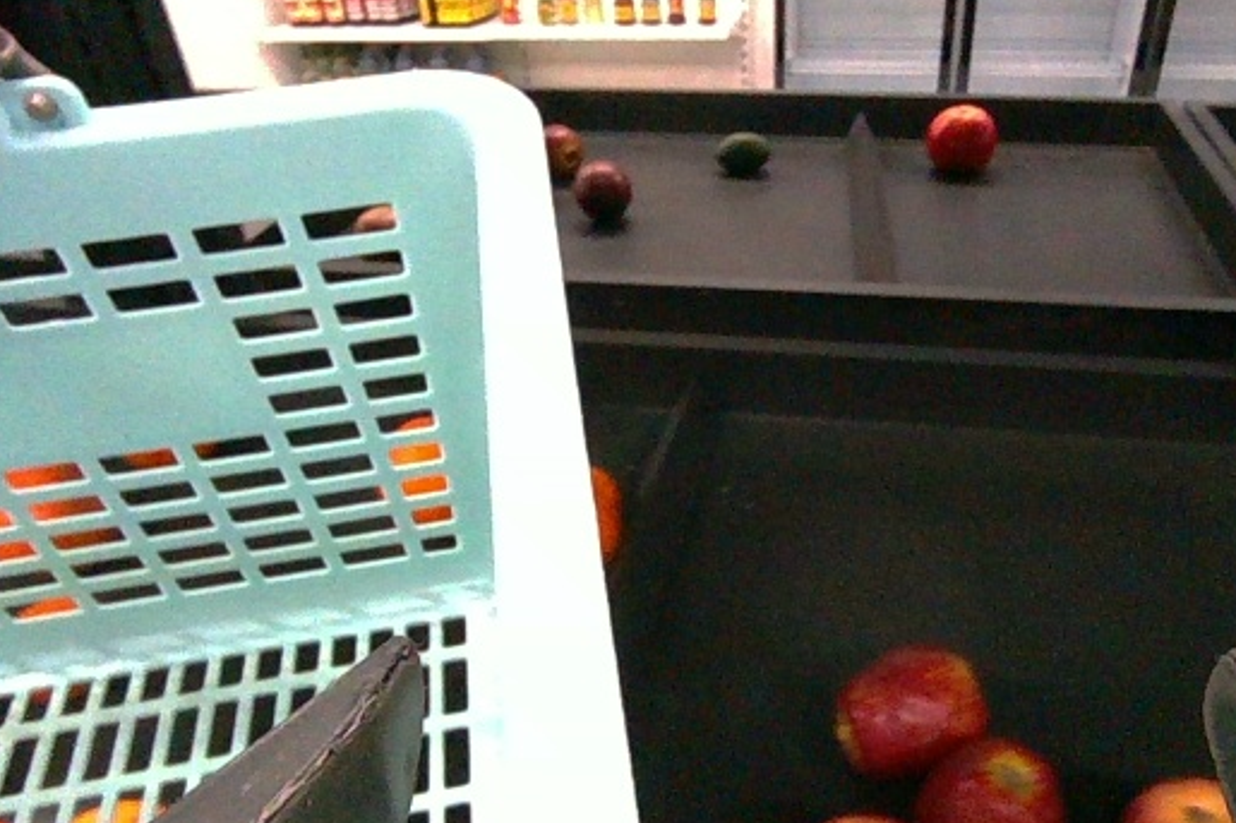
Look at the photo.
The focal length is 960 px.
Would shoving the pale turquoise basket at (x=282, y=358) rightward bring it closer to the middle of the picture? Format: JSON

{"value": "yes"}

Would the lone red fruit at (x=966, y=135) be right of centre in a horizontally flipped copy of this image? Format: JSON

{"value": "no"}

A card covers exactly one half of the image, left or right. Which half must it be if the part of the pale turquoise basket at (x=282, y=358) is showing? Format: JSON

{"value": "right"}

